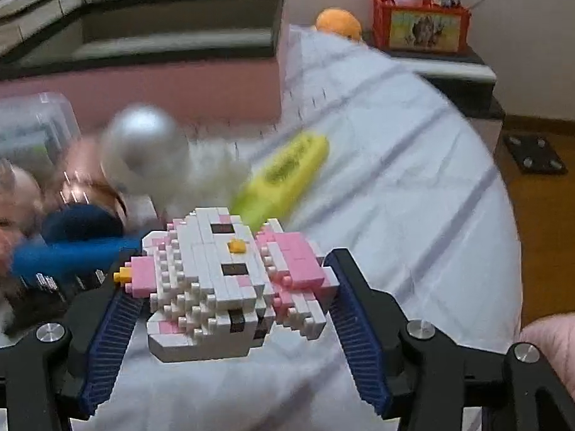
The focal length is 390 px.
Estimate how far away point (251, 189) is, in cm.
19.5
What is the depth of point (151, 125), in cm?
17.4
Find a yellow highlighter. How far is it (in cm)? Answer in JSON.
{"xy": [272, 192], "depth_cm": 19.2}
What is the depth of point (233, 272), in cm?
9.1
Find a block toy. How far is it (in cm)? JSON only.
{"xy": [216, 285], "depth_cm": 8.7}
